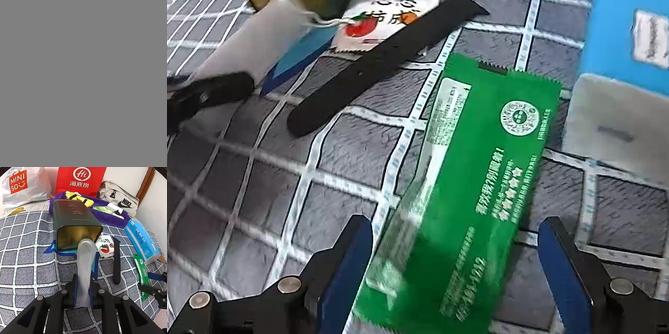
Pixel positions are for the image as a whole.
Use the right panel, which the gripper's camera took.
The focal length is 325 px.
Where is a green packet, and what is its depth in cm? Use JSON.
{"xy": [475, 197], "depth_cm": 12.9}
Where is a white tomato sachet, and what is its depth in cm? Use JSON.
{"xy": [385, 18], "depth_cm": 19.3}
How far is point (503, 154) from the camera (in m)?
0.134
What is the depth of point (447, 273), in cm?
11.9
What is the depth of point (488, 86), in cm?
14.5
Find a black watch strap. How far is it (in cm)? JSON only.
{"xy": [385, 60], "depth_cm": 17.6}
